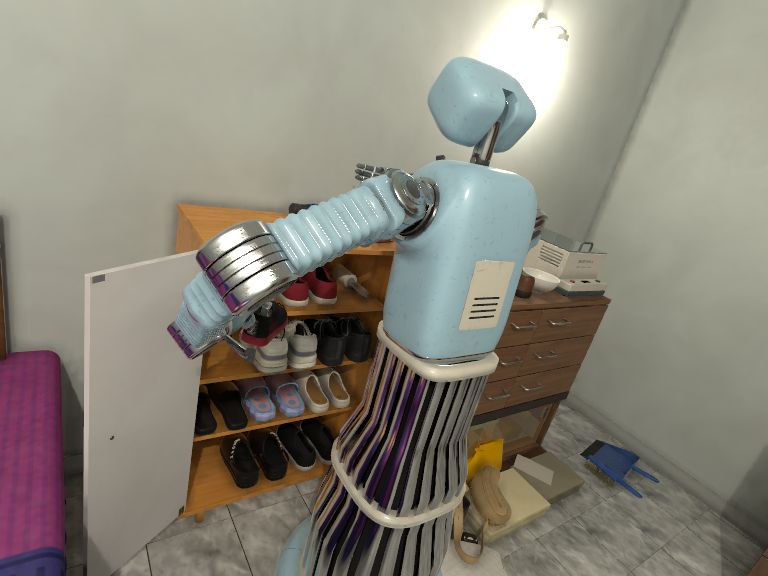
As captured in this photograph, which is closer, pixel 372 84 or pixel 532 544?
pixel 372 84

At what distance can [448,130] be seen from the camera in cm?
81.0

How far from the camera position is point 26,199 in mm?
1145

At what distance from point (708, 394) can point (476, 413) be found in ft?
4.271

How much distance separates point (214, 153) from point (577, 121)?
172.5 centimetres

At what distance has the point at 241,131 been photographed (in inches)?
53.49

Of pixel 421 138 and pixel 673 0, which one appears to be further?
pixel 673 0

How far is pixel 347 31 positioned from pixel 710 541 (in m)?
2.528

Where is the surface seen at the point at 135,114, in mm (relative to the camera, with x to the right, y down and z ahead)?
(-664, -463, 1195)

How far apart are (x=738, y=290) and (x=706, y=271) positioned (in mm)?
157

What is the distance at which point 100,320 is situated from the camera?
881mm

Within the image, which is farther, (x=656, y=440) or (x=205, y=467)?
(x=656, y=440)

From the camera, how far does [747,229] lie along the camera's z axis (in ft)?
6.734

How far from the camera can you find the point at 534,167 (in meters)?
2.152

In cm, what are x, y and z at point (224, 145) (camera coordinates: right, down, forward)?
(-48.1, -43.0, 134.9)

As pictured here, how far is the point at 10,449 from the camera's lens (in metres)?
0.976

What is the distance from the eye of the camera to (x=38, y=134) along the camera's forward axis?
110.4 centimetres

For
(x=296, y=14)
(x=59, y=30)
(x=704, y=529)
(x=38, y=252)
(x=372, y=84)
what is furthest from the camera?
(x=704, y=529)

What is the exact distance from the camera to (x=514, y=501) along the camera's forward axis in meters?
1.809

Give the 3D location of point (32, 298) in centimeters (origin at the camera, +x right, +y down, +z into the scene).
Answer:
(-97.8, 2.9, 124.5)

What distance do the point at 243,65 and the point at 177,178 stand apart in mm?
378

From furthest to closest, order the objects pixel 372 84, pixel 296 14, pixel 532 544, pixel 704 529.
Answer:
pixel 704 529 → pixel 532 544 → pixel 372 84 → pixel 296 14

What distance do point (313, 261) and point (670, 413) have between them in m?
2.448
